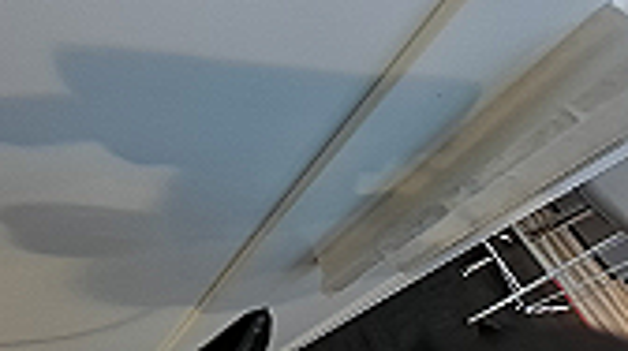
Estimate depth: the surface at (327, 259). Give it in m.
roughly 0.240 meters
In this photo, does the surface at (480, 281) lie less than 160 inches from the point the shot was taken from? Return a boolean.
true
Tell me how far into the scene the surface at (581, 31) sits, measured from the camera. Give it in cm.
roughly 13.9 centimeters
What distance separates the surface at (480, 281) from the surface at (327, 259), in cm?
roughly 197.6 centimeters
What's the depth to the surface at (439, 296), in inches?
roughly 65.2 inches
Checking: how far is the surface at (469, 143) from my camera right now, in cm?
roughly 17.0 centimeters
